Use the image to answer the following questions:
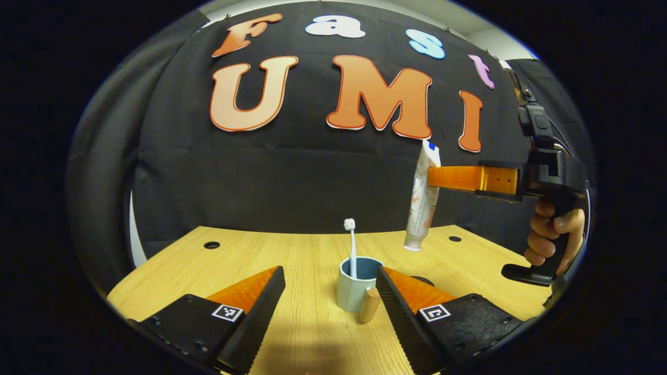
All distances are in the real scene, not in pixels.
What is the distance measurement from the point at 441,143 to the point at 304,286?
2.408 feet

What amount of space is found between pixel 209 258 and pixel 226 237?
0.515ft

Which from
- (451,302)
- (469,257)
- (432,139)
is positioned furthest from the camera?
(432,139)

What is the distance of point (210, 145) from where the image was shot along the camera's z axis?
509 mm

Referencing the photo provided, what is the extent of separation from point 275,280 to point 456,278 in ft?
1.53

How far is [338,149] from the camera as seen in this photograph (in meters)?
0.57

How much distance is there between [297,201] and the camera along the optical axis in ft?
1.96

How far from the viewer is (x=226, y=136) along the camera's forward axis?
513mm

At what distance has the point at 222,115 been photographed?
0.49 metres

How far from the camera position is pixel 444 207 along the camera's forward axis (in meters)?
0.68

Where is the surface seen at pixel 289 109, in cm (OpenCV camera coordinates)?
(-14.3, -29.7, 52.6)

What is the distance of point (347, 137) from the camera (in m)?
0.57

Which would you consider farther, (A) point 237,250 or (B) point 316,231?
(B) point 316,231

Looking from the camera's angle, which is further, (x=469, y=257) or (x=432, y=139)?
(x=432, y=139)

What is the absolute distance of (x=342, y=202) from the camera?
61.8 cm

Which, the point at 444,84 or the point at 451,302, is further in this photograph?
the point at 444,84

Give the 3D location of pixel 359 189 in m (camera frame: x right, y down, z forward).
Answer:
(0.092, 0.009, 0.615)

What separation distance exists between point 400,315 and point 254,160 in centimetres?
59.2

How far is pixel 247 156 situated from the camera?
1.770ft

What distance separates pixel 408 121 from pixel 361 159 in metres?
0.25

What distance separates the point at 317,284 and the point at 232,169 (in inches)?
19.27

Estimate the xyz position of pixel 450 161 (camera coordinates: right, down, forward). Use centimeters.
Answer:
(49.7, -12.7, 63.2)

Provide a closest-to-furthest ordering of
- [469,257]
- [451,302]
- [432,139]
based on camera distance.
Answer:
[451,302], [469,257], [432,139]
